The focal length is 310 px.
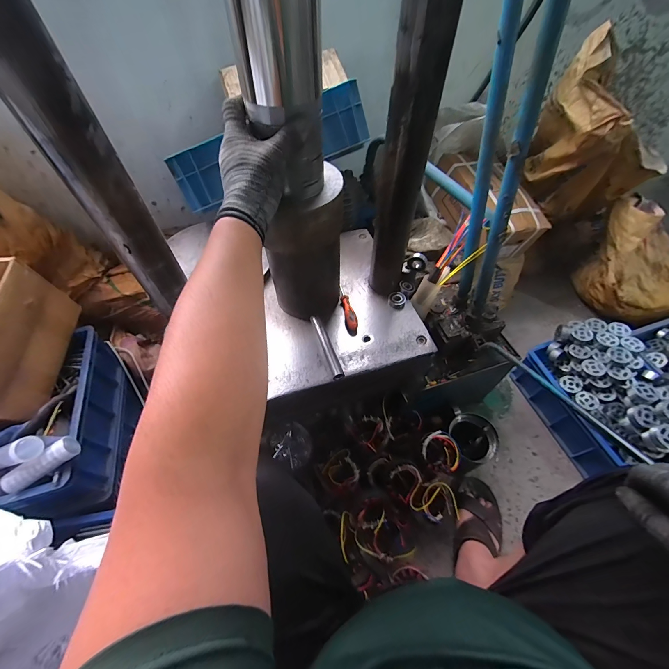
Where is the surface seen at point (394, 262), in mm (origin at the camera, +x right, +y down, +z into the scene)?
(118, -143, 616)

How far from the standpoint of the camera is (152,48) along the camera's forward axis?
72.3 centimetres

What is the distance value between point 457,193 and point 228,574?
0.74m

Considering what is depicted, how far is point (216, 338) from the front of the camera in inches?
9.51

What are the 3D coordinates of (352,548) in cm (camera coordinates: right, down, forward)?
(4.2, 50.9, 74.2)

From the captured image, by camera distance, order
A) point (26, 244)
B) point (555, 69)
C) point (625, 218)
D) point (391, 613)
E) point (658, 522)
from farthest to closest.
point (555, 69) > point (625, 218) > point (26, 244) > point (391, 613) > point (658, 522)

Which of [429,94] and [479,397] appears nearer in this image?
[429,94]

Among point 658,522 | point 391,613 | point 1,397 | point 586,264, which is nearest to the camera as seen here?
point 658,522

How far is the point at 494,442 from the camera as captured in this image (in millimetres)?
773

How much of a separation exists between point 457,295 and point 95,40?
972 millimetres

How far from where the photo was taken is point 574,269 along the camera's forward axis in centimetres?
128.8

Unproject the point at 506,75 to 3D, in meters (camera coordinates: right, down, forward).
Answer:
(0.246, -0.370, 0.446)

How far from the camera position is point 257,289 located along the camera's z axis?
325mm

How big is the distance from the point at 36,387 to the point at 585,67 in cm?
149.7

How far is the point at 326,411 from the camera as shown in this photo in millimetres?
915

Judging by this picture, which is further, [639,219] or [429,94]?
[639,219]

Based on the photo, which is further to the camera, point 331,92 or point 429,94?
point 331,92

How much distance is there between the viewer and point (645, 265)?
3.493ft

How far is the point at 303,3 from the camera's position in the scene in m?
0.29

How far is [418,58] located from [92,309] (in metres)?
1.03

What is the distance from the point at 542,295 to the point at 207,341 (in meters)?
1.40

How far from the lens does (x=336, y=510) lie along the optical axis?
743 mm

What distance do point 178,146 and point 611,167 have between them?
1.24m
